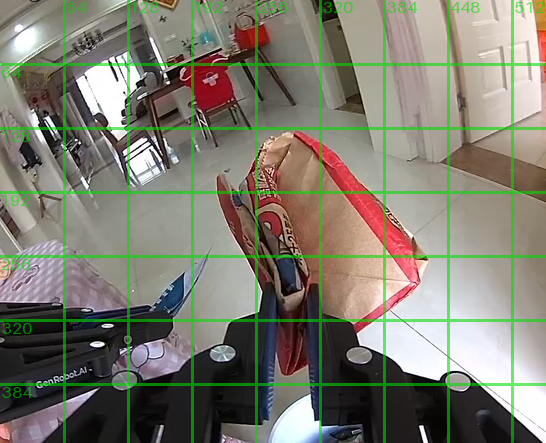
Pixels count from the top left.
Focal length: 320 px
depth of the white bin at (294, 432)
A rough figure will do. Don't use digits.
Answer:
Fifty-five centimetres
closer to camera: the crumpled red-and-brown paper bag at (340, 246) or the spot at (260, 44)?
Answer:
The crumpled red-and-brown paper bag at (340, 246)
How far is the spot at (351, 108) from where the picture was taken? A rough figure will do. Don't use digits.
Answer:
Two hundred forty-nine centimetres
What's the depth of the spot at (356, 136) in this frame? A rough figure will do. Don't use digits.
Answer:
Two hundred two centimetres
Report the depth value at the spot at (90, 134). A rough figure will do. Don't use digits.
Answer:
Four hundred fifty-three centimetres
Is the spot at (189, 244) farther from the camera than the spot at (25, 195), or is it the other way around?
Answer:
The spot at (25, 195)
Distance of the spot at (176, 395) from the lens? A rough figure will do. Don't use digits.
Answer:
Six centimetres
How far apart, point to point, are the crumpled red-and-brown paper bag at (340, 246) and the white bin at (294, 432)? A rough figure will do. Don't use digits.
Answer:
Sixty centimetres
